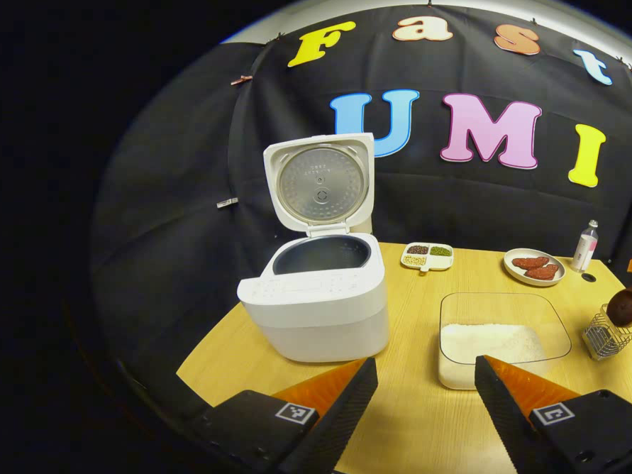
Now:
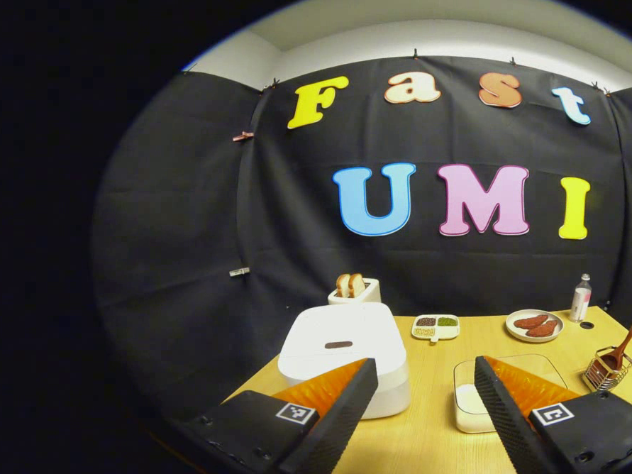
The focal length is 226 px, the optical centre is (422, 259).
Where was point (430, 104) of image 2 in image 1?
[441, 43]
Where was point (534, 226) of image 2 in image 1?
[543, 163]
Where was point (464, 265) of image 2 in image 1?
[464, 194]
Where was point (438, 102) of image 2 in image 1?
[449, 41]
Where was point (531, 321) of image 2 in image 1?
[531, 261]
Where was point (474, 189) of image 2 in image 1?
[481, 118]
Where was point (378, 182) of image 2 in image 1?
[378, 107]
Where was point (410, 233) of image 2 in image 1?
[408, 156]
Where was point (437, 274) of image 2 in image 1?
[434, 203]
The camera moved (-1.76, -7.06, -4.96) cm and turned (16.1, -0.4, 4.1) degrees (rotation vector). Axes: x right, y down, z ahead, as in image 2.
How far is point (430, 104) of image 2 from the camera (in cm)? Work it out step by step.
Match in image 1: (441, 43)
Lens distortion: too large to triangulate
Depth by eye ≈ 72.4 cm
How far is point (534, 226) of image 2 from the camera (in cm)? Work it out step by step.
Match in image 1: (543, 163)
Lens distortion: too large to triangulate
Depth by eye ≈ 77.5 cm
